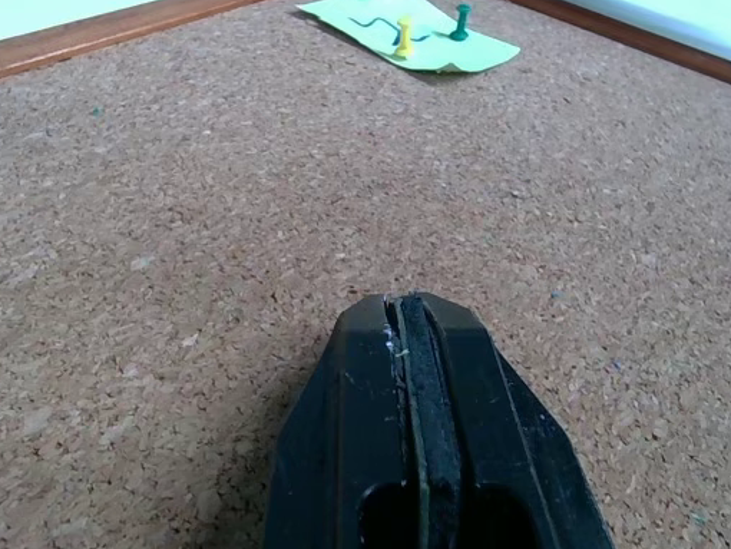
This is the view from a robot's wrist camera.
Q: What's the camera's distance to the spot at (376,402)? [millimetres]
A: 68 millimeters.
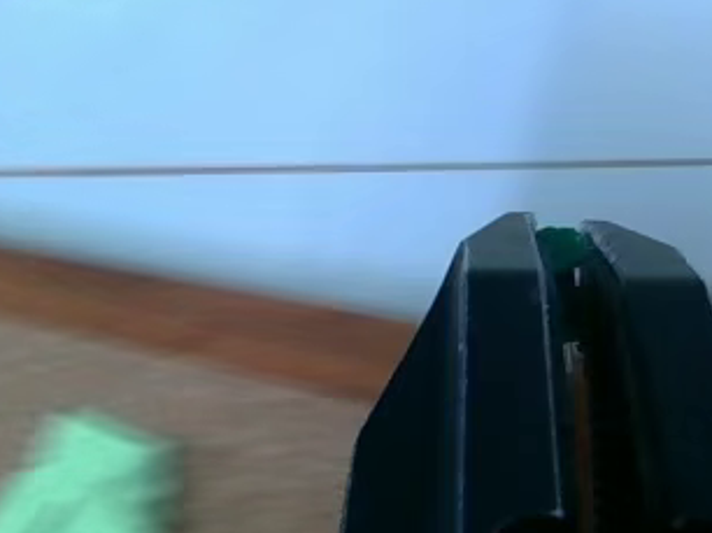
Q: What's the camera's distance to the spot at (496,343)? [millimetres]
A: 71 millimeters.
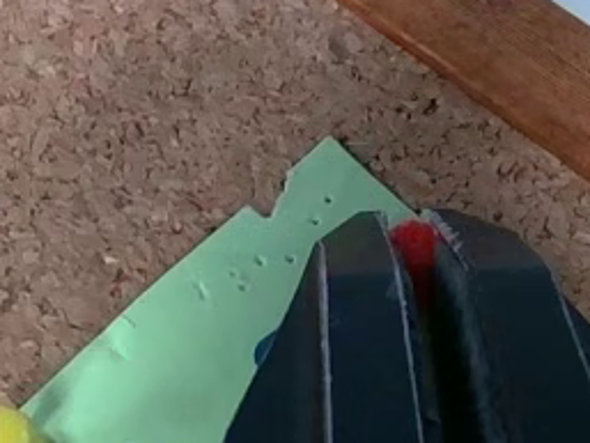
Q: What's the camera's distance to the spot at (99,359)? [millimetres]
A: 102 millimeters.
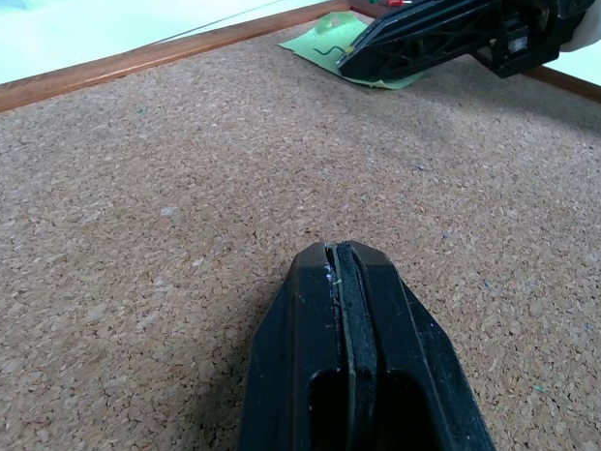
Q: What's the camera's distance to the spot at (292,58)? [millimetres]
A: 215 millimeters.
